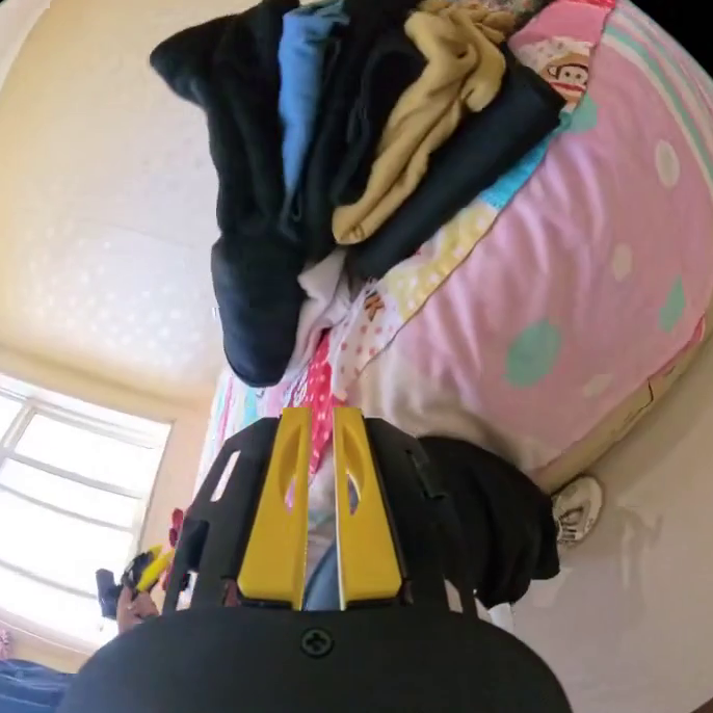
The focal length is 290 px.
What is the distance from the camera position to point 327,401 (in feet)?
1.591

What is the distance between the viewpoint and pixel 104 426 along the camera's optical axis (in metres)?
2.072

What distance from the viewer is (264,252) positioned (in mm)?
467

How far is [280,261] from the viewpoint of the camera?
19.11 inches

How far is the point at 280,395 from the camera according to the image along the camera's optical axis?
761mm

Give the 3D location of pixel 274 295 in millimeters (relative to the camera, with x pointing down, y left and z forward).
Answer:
(-113, 143, 515)

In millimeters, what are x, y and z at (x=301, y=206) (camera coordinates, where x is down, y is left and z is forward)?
(-230, 75, 416)

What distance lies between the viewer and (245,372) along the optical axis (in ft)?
2.052

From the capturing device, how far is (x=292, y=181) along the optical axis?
14.88 inches

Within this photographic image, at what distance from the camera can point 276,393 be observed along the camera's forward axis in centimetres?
78.1

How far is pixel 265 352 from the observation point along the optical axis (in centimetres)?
59.6
